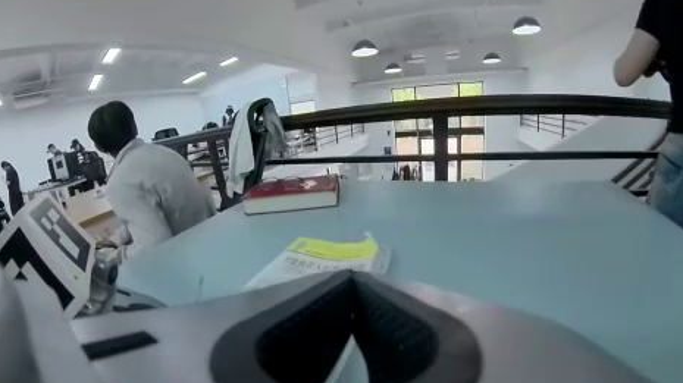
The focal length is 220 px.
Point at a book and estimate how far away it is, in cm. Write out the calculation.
Location: (317, 259)
Edges: (266, 264), (388, 250)
Size in the image = √((388 - 266)² + (264 - 250)²) = 123 px
True size ≈ 21.0 cm
Distance from the camera = focal length · true size / size in the image = 220 · 21.0 / 123 = 37.6 cm
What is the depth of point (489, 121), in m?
5.702
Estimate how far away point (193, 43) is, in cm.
247.3
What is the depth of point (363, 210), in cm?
55.4
